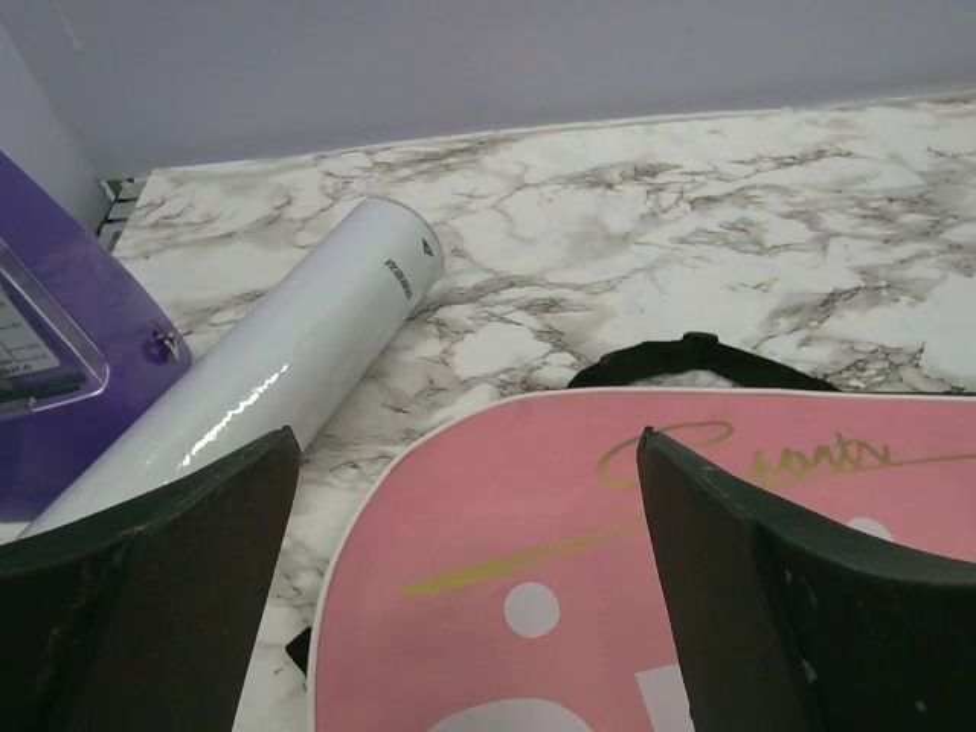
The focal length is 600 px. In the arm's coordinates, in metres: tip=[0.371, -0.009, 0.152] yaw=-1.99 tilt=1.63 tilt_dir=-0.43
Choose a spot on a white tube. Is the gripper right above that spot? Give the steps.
White tube: at (299, 351)
Spot straight below the gripper: (484, 611)
Offset right in the image ≈ -0.087 m
Offset up in the image ≈ 0.114 m
Image right, in the arm's axes = (cos(yaw), sin(yaw)) = (cos(-1.99), sin(-1.99)) = (-0.407, -0.913)
Image up, in the arm's axes = (-sin(yaw), cos(yaw)) = (0.913, -0.407)
Move = offset right × image right + offset up × image up = -0.087 × (-0.407, -0.913) + 0.114 × (0.913, -0.407) = (0.139, 0.033) m
Target = tip + move = (0.371, -0.009) + (0.139, 0.033) = (0.510, 0.024) m
Length of the move = √(0.139² + 0.033²) = 0.143 m
Lined up (within 0.02 m)? 0.143 ≥ 0.02, so no
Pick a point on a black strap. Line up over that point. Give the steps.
Black strap: at (699, 351)
Spot straight below the gripper: (484, 611)
Offset right in the image ≈ 0.119 m
Offset up in the image ≈ 0.150 m
Image right, in the arm's axes = (cos(yaw), sin(yaw)) = (cos(-1.99), sin(-1.99)) = (-0.407, -0.913)
Image up, in the arm's axes = (-sin(yaw), cos(yaw)) = (0.913, -0.407)
Move = offset right × image right + offset up × image up = 0.119 × (-0.407, -0.913) + 0.150 × (0.913, -0.407) = (0.089, -0.170) m
Target = tip + move = (0.371, -0.009) + (0.089, -0.170) = (0.460, -0.179) m
Length of the move = √(0.089² + (-0.170)²) = 0.192 m
Already lined up (within 0.02 m)? 0.192 ≥ 0.02, so no
